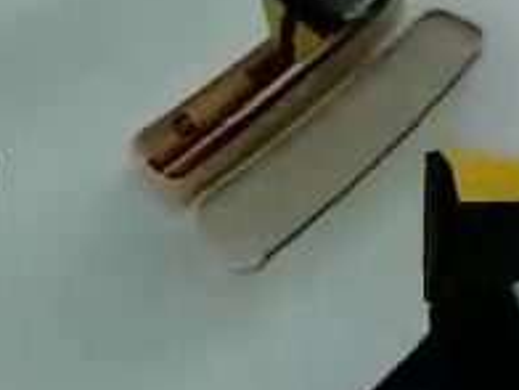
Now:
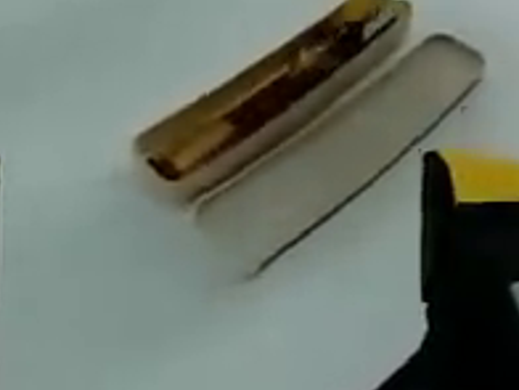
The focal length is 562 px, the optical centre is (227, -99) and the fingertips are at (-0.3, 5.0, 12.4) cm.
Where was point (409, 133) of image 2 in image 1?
[409, 115]
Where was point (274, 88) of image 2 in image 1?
[270, 78]
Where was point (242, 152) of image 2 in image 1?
[241, 145]
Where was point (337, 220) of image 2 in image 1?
[340, 208]
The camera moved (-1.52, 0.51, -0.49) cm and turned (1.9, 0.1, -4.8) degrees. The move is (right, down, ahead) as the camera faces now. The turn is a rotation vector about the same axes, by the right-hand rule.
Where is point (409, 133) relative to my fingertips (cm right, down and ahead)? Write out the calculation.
In image 1: (409, 115)
Lens distortion: too large to triangulate
Estimated depth ≈ 33.7 cm
Right of the camera ≈ 12.1 cm
Down from the camera ≈ 15.4 cm
From the fingertips = (right, down, depth) - fingertips = (12.1, 15.4, 33.7) - (-0.3, 5.0, 12.4) = (12.4, 10.4, 21.3) cm
Would the fingertips close on that exact spot? no
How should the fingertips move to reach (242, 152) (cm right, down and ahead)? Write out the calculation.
In image 1: (241, 145)
Lens distortion: too large to triangulate
Estimated depth ≈ 32.9 cm
Right of the camera ≈ 0.9 cm
Down from the camera ≈ 15.8 cm
From the fingertips = (right, down, depth) - fingertips = (0.9, 15.8, 32.9) - (-0.3, 5.0, 12.4) = (1.2, 10.8, 20.5) cm
Would the fingertips close on that exact spot? no
